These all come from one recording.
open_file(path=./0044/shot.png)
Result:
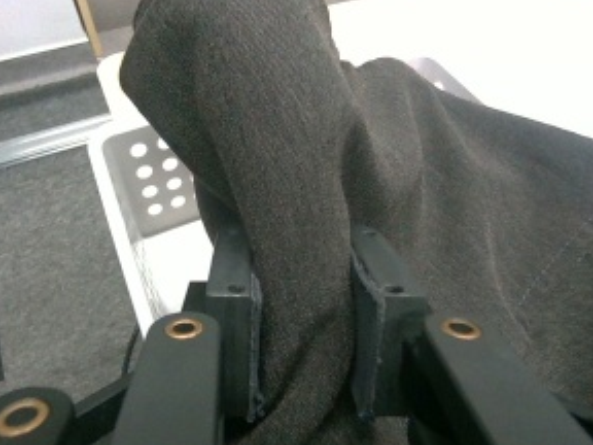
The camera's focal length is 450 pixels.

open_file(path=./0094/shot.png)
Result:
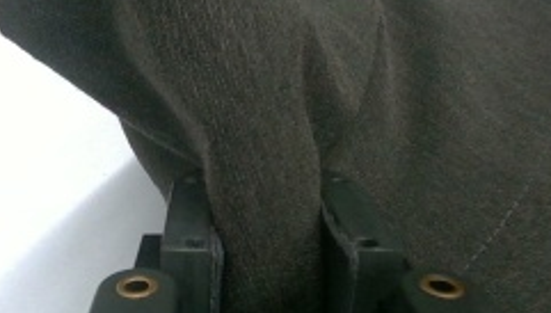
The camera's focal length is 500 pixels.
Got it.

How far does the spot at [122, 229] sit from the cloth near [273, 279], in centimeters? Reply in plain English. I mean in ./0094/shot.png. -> Roughly 13.7 centimetres in a straight line.
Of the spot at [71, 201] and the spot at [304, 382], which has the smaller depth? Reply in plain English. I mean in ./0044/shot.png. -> The spot at [304, 382] is closer to the camera.
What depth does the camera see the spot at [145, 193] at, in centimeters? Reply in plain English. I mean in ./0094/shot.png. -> The spot at [145, 193] sits about 21.7 centimetres away.
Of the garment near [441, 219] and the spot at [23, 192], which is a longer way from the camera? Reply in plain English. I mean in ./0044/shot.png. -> The spot at [23, 192], by depth.
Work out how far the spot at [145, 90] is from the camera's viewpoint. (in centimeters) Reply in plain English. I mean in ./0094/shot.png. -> Roughly 9.2 centimetres from the viewpoint.
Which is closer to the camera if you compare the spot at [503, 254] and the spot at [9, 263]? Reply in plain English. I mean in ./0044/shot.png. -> The spot at [503, 254] is closest.
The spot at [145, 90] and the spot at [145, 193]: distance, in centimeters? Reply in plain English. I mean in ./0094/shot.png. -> That's roughly 13.2 centimetres.
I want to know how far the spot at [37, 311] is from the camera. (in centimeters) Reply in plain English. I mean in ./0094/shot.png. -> It's 18.2 centimetres away.
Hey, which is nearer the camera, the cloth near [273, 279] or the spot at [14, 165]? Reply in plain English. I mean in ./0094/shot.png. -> The cloth near [273, 279] sits closer.
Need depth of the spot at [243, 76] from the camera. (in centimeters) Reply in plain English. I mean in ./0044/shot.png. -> It's about 8.1 centimetres away.
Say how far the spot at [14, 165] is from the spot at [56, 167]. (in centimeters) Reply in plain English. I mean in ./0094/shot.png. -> Straight line: 1.8 centimetres.
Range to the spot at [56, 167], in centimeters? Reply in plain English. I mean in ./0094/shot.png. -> Looks like 21.2 centimetres.
